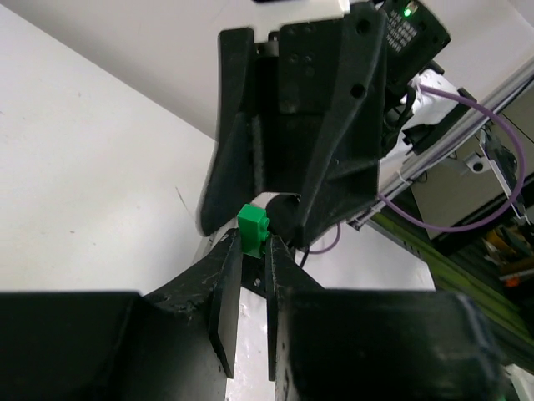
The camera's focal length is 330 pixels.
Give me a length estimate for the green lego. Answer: About 2.2 cm.
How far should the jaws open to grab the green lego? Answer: 1.2 cm, roughly.
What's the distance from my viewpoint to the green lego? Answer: About 13.3 cm from the camera.
